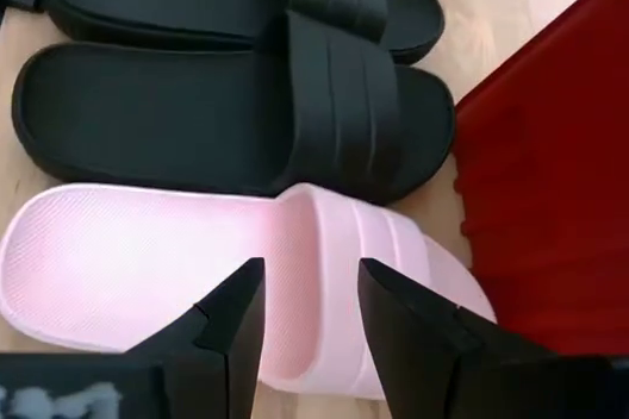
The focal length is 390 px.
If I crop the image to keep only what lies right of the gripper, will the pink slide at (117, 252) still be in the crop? no
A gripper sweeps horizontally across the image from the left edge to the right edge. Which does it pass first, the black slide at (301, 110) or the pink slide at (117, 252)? the pink slide
